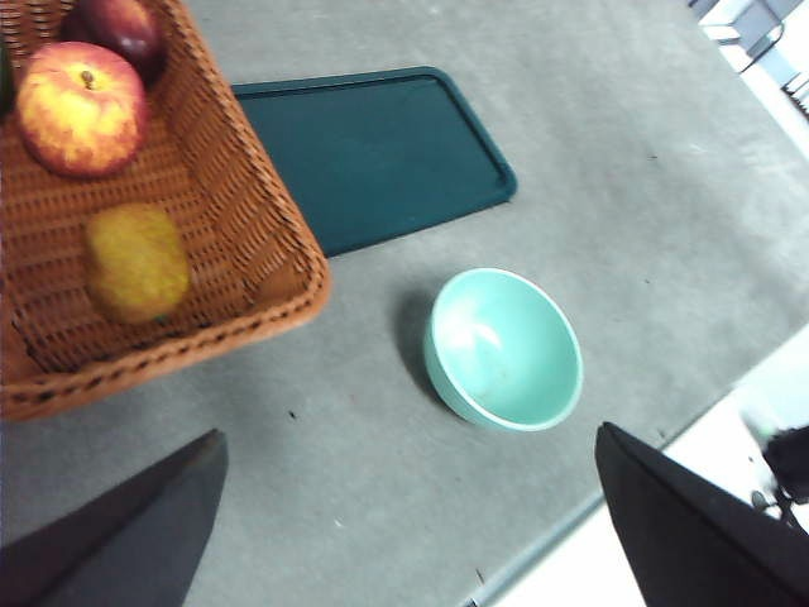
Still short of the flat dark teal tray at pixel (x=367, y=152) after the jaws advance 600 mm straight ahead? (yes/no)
no
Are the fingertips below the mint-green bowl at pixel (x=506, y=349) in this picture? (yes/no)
yes
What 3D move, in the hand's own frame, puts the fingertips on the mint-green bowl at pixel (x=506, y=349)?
72 mm right, 123 mm down and 310 mm forward
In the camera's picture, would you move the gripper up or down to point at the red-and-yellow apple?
up
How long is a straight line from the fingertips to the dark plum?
about 362 mm
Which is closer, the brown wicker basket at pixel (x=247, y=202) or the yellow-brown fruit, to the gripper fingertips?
the yellow-brown fruit
